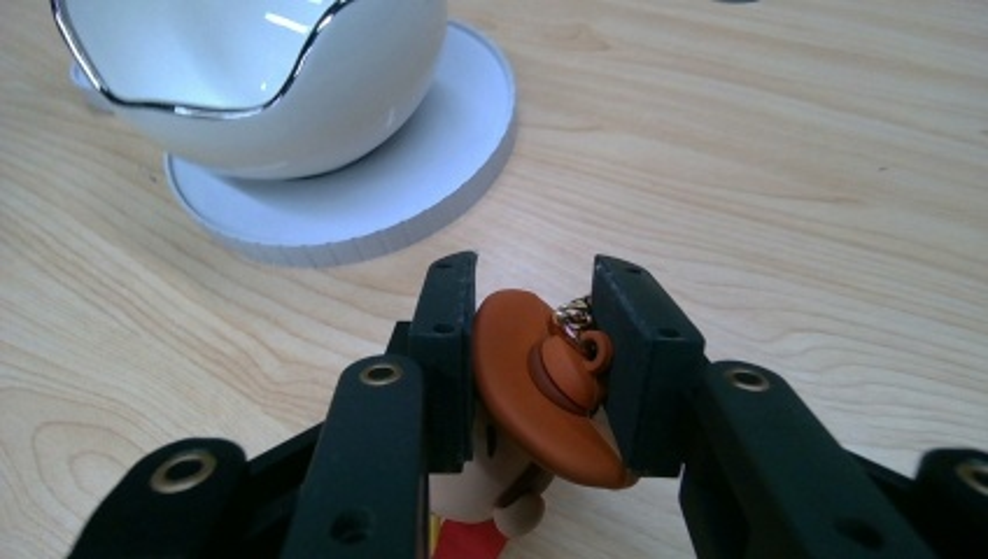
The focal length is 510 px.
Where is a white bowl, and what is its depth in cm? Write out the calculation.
Position in the image: (297, 96)
Endpoints: (99, 89), (427, 89)
Apparent size = 427 - 99 = 328 px
Actual size: about 11.1 cm
Depth = focal length * actual size / apparent size = 510 * 11.1 / 328 = 17.3 cm
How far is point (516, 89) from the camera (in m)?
0.240
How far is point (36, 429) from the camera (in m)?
0.182
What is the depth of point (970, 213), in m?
0.199
